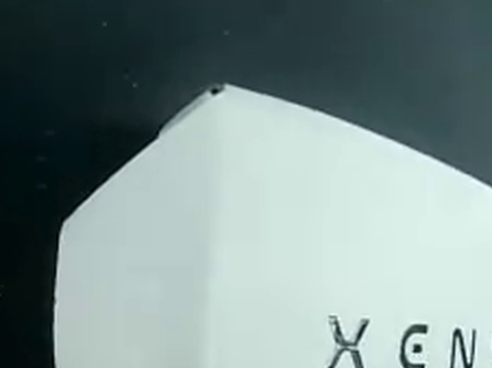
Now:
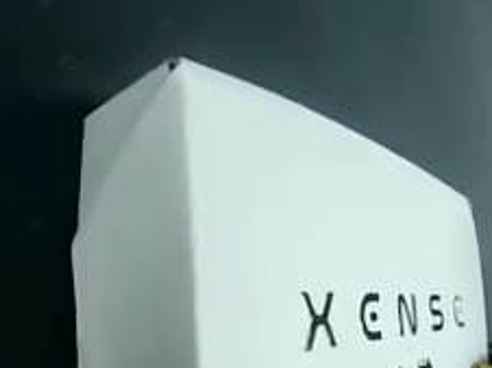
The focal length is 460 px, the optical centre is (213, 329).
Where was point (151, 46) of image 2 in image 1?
[206, 67]
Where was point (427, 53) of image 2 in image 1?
out of view
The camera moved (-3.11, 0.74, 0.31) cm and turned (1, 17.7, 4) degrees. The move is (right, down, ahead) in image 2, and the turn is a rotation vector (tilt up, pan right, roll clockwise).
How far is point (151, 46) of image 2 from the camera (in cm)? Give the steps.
In image 1: (206, 67)
Lens distortion: too large to triangulate
Depth ≈ 13.1 cm
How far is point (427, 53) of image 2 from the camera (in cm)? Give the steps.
In image 1: out of view, so can't triangulate
Depth ≈ 27.2 cm
